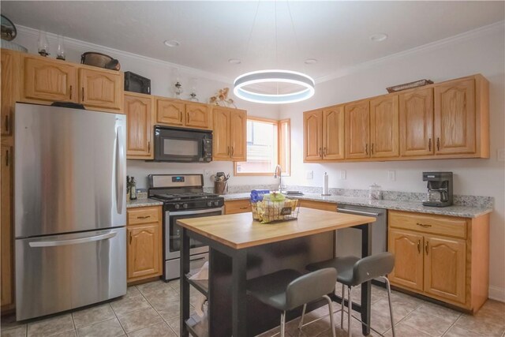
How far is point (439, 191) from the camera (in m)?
2.79
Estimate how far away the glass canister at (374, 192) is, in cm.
350.8
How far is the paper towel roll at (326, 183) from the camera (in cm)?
402.3
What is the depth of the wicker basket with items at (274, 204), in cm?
191.4
